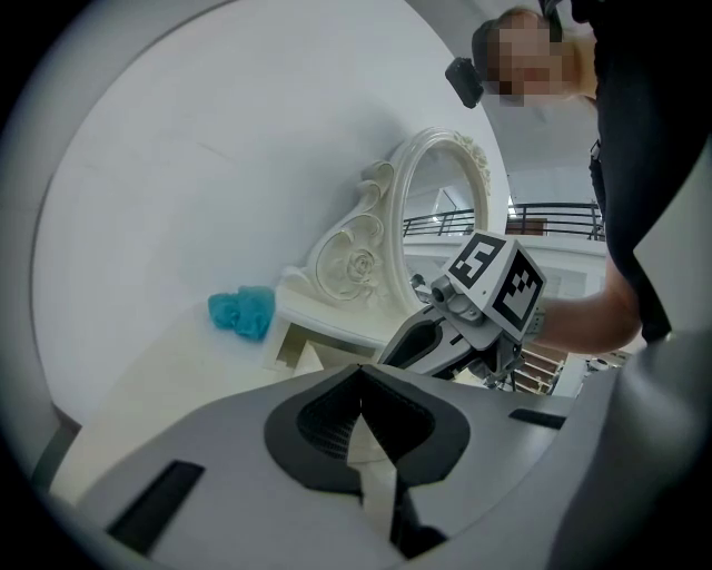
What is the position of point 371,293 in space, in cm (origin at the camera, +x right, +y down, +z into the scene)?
(2.9, 2.1, 36.3)

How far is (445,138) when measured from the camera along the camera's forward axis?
383 mm

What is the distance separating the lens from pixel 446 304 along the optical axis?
165mm

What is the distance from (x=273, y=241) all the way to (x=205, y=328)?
18.7 centimetres

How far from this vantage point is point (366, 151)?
0.340 meters

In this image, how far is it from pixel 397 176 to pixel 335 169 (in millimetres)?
136

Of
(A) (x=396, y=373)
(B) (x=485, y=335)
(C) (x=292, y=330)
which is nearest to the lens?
(A) (x=396, y=373)

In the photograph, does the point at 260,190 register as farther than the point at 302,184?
No

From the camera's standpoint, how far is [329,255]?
0.299 metres

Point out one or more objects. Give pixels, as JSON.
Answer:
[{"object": "mirror", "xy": [446, 212]}]

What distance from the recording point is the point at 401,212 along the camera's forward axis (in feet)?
1.124

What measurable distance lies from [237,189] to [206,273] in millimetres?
157

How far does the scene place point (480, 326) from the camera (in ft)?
0.413

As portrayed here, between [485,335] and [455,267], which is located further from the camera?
[455,267]

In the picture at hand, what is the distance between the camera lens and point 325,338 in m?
0.206

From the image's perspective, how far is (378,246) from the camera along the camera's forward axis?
349mm

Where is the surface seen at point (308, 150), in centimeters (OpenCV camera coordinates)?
(-9.9, -26.9, 28.0)

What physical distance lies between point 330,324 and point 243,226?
0.771 feet
